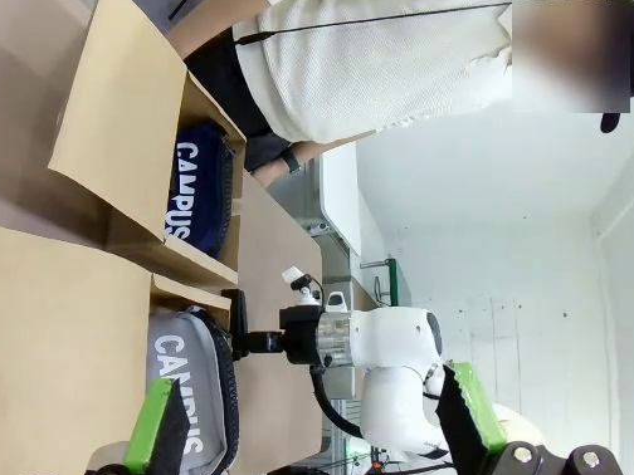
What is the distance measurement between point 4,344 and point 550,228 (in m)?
3.94

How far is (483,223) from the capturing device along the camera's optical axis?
3.71 m

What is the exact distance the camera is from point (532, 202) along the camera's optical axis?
11.151ft

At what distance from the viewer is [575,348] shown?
3.10 meters

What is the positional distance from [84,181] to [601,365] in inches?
147.08

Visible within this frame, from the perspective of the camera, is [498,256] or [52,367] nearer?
[52,367]

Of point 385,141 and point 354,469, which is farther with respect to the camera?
point 385,141

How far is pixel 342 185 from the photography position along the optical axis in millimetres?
1860

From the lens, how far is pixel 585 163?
9.512 feet

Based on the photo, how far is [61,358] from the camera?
309mm

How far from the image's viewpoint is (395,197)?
3559 mm

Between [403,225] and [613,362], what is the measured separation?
2.11m

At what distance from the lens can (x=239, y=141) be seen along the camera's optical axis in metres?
0.69

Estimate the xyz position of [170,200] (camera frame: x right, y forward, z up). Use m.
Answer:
(-0.195, 0.587, 0.051)

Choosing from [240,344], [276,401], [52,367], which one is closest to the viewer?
[52,367]

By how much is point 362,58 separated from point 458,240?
3.15m

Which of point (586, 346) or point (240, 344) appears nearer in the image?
point (240, 344)

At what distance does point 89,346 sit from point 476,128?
285.9 centimetres

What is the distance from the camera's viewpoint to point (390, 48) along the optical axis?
0.78 meters

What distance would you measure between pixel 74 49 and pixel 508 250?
363.8 centimetres

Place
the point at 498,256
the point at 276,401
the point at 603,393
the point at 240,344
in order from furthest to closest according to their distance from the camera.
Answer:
1. the point at 498,256
2. the point at 603,393
3. the point at 276,401
4. the point at 240,344

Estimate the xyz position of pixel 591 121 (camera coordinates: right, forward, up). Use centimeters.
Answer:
(179.5, 254.4, 77.8)

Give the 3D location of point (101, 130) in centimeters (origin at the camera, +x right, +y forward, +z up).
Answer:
(-18.4, 35.6, 9.5)
